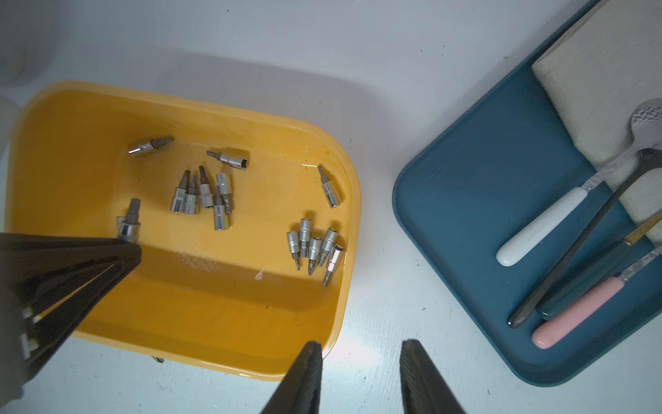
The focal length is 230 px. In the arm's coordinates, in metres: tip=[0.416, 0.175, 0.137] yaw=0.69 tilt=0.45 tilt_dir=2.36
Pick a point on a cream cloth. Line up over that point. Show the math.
Cream cloth: pixel (602, 72)
Spot straight below the gripper: (350, 291)
Gap right in the image ~ 0.192 m
Gap up in the image ~ 0.151 m
Image right, in the arm's axes = (cos(yaw), sin(yaw)) = (cos(0.69), sin(0.69)) = (0.771, 0.637)
Image up, in the arm's axes = (-sin(yaw), cos(yaw)) = (-0.637, 0.771)
Move = gap right * image right + gap up * image up = 0.192 * (0.771, 0.637) + 0.151 * (-0.637, 0.771) = (0.052, 0.239) m
Goal = tip + move = (0.416, 0.175) + (0.052, 0.239) = (0.468, 0.414) m
Length of the move = sqrt(0.052**2 + 0.239**2) = 0.245 m
Already lined up (within 0.02 m)? 0.245 >= 0.02, so no
